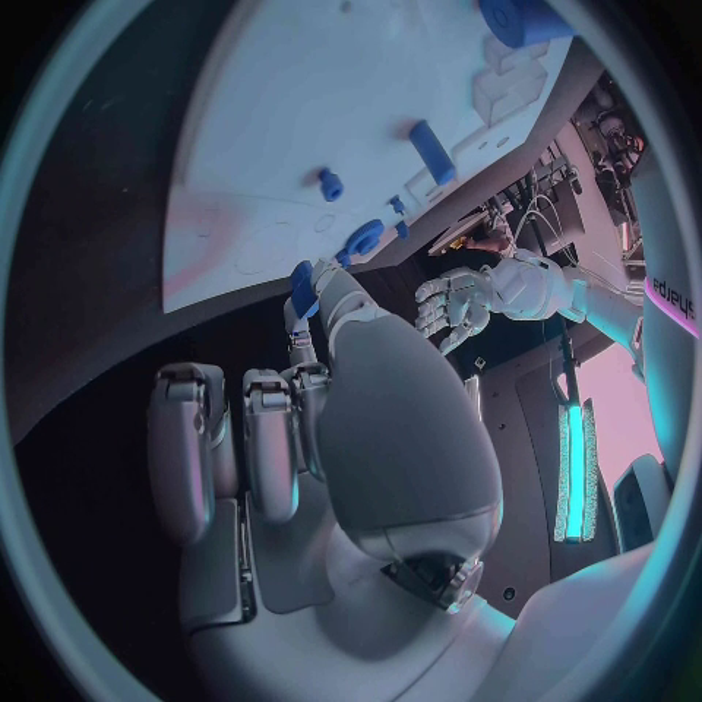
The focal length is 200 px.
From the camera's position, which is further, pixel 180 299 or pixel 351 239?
pixel 351 239

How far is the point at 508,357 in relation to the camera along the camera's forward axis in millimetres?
2239

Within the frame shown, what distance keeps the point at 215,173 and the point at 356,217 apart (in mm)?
169

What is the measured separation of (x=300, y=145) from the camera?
7.6 centimetres

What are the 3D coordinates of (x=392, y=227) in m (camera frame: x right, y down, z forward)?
(0.080, -0.169, 0.306)

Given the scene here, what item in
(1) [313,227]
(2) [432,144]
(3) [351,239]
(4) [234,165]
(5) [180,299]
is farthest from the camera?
(3) [351,239]

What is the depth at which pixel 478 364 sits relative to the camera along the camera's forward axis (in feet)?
8.00

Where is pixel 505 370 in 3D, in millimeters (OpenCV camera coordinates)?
(2174, 211, 2167)

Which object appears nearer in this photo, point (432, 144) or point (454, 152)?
point (432, 144)

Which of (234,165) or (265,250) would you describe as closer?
(234,165)

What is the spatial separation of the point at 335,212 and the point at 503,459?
6.721 feet

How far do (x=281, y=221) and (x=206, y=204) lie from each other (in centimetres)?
6.4

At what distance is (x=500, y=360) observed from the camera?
2.30 m

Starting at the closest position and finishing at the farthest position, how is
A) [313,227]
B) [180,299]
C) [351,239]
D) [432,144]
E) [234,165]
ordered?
1. [234,165]
2. [432,144]
3. [180,299]
4. [313,227]
5. [351,239]

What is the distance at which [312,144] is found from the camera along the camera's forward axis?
0.260 feet

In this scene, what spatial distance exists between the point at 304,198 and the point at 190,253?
3.24 inches

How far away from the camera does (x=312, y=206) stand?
0.14 metres

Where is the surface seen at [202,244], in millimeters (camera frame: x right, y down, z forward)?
(-89, -53, 97)

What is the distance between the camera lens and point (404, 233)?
303 millimetres

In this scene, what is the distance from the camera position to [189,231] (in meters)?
0.08

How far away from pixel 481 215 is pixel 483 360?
1762 millimetres

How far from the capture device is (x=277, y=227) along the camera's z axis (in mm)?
135
